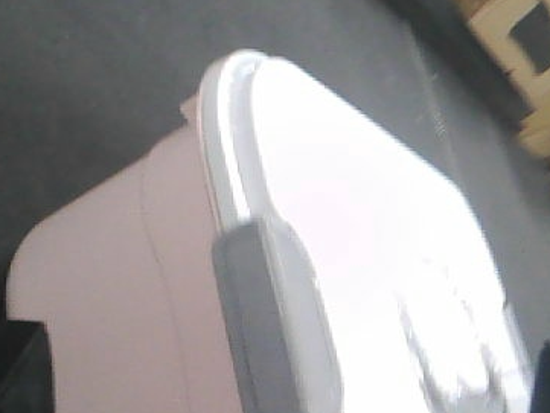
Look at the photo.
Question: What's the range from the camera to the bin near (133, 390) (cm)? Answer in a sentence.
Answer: Relative to the camera, the bin near (133, 390) sits at a depth of 25.7 cm.

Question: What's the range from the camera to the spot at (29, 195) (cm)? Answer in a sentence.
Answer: Relative to the camera, the spot at (29, 195) sits at a depth of 36.2 cm.

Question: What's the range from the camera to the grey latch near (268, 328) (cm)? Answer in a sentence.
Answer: Relative to the camera, the grey latch near (268, 328) sits at a depth of 22.1 cm.

